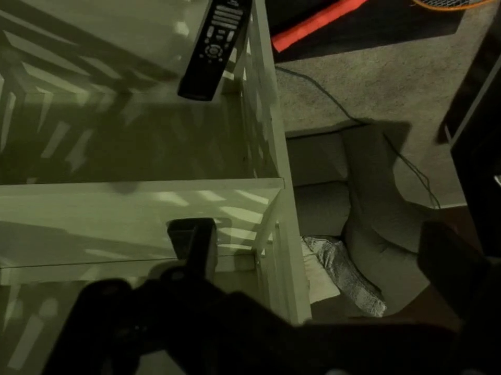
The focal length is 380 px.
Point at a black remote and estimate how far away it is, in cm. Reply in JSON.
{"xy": [226, 19], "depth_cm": 53.1}
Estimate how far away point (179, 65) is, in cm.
63.2
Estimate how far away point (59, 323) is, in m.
0.510
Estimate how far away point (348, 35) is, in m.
0.708
